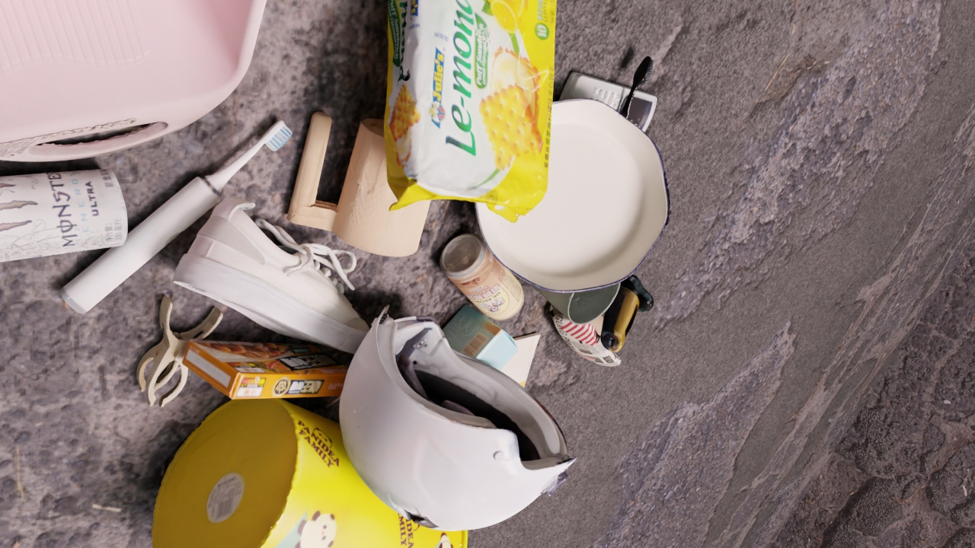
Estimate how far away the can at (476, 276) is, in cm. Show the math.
Opposite edges: (449, 241), (517, 314)
True span across the view ≈ 11.6 cm
Apparent span = √((517 - 449)² + (314 - 241)²) = 100 px
Focal length ≈ 700 px
Distance from the camera = focal length × true span / apparent span = 700 × 11.6 / 100 = 81.2 cm
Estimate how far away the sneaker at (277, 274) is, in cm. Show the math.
Opposite edges: (191, 243), (367, 330)
True span across the view ≈ 18.1 cm
Apparent span = √((367 - 191)² + (330 - 243)²) = 196 px
Distance from the camera = focal length × true span / apparent span = 700 × 18.1 / 196 = 64.6 cm
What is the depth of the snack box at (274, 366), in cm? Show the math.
Opposite edges: (183, 363), (346, 368)
True span across the view ≈ 15.5 cm
Apparent span = √((346 - 183)² + (368 - 363)²) = 163 px
Distance from the camera = focal length × true span / apparent span = 700 × 15.5 / 163 = 66.6 cm
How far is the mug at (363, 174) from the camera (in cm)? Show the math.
Opposite edges: (297, 173), (429, 206)
True span across the view ≈ 12.4 cm
Apparent span = √((429 - 297)² + (206 - 173)²) = 136 px
Distance from the camera = focal length × true span / apparent span = 700 × 12.4 / 136 = 63.8 cm
